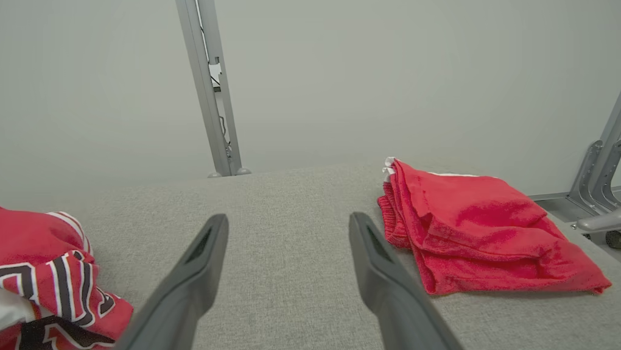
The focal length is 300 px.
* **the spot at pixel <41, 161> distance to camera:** 652 mm
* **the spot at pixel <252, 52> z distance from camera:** 642 mm
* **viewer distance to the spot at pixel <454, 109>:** 767 mm
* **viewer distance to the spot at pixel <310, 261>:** 265 mm
